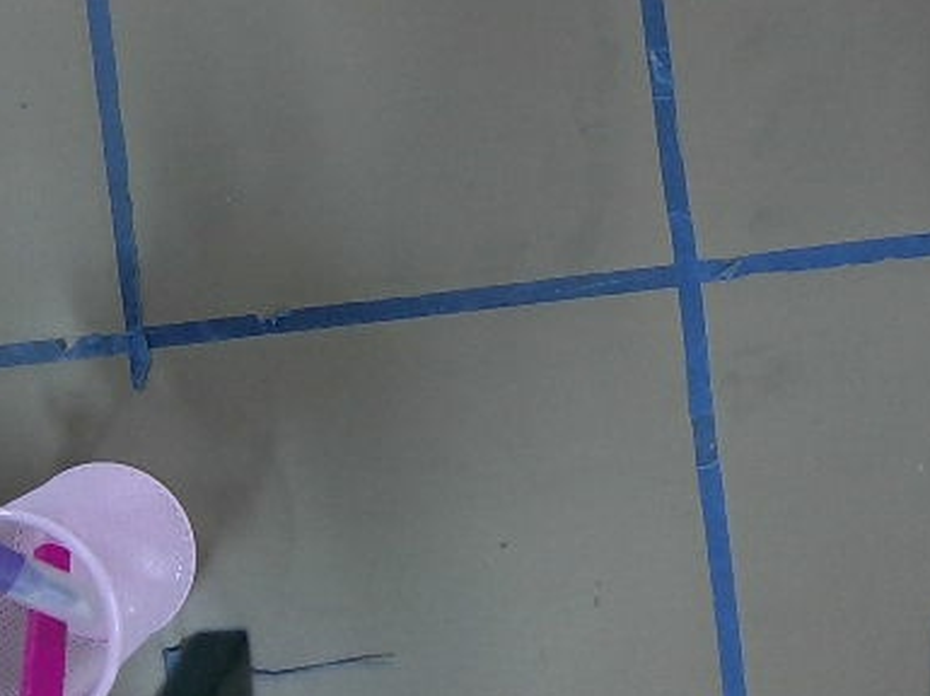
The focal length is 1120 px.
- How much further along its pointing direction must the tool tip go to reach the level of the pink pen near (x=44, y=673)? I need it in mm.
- Around 245 mm to go.
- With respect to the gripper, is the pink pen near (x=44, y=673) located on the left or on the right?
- Going by the photo, left.
